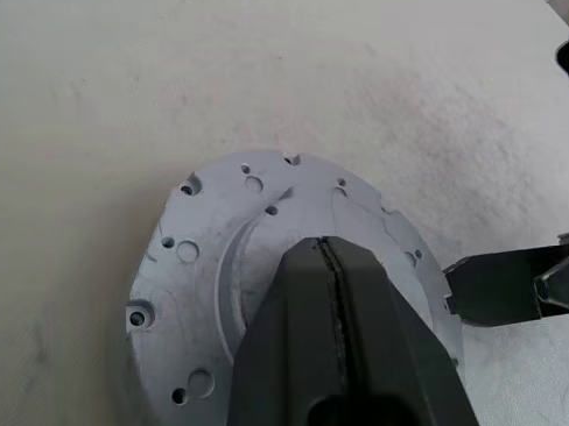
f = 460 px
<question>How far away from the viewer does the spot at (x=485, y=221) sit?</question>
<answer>23.1 cm</answer>
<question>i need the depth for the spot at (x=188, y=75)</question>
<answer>17.5 cm</answer>
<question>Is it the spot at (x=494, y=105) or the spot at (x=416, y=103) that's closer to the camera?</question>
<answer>The spot at (x=416, y=103)</answer>
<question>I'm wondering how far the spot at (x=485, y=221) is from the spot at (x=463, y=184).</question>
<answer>2.2 cm</answer>
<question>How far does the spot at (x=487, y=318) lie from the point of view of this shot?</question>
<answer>16.5 cm</answer>
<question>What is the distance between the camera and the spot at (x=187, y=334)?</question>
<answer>9.3 cm</answer>
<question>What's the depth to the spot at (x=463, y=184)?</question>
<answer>23.8 cm</answer>
